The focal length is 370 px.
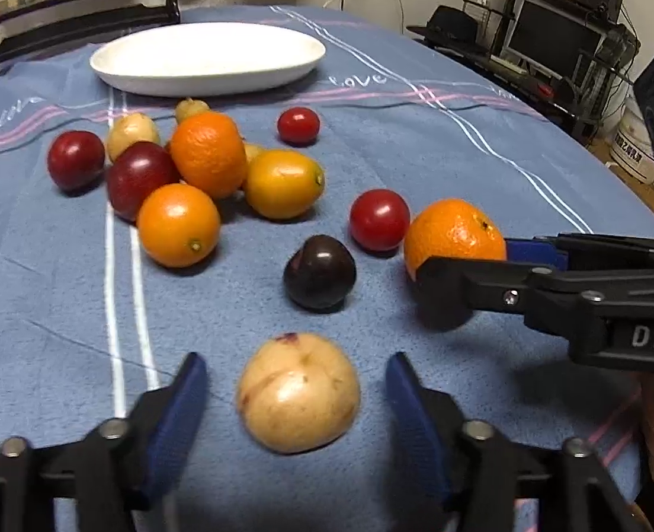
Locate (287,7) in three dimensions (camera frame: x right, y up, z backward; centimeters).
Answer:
(-7.1, 54.7, -62.8)

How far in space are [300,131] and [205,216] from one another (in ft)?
0.41

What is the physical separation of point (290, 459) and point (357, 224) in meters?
0.11

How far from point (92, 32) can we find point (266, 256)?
20.97 inches

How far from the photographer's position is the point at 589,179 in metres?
0.32

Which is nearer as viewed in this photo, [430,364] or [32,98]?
[430,364]

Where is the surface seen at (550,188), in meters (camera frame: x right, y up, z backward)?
(0.198, 0.067, -0.271)

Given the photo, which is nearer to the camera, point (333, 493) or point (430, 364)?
point (333, 493)

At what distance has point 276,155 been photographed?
0.581 ft

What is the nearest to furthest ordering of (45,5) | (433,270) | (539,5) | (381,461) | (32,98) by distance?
(381,461), (433,270), (32,98), (45,5), (539,5)

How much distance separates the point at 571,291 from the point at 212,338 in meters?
0.13

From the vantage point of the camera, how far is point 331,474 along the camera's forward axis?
103 millimetres

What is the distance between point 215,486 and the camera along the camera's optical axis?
9.1cm

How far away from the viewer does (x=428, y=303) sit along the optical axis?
0.542 feet

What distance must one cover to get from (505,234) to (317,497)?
191 mm

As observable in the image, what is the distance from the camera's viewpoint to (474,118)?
341 millimetres

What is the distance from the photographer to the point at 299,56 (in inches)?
14.57

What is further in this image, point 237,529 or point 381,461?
point 381,461

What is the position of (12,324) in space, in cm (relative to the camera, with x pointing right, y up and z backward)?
(-13.6, -2.6, -11.3)

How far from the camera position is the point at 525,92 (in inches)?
36.77

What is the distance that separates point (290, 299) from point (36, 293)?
0.12m

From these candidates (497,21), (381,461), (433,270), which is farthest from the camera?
(497,21)

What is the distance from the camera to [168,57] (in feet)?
1.15
